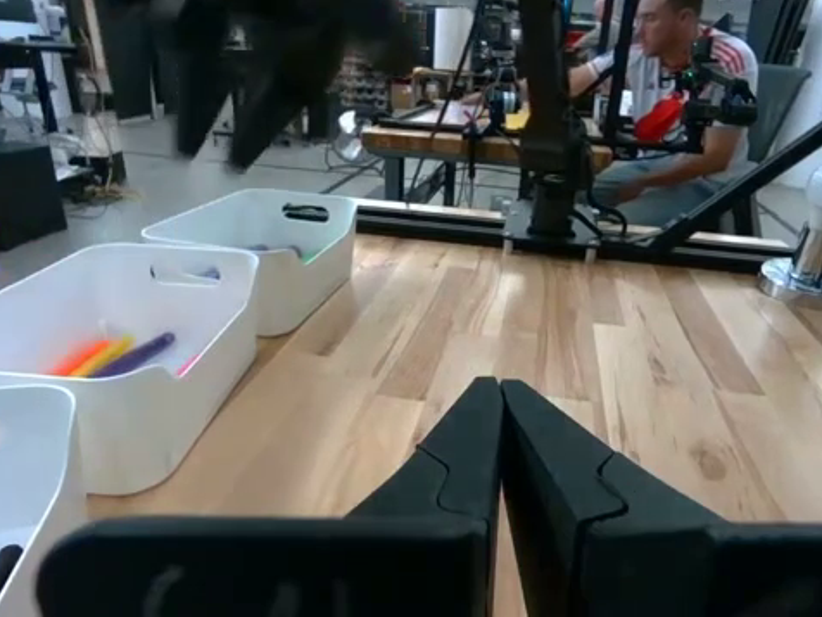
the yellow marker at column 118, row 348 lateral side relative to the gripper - Left
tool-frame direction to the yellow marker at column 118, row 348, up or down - Down
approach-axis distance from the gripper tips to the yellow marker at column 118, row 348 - 30.2 centimeters
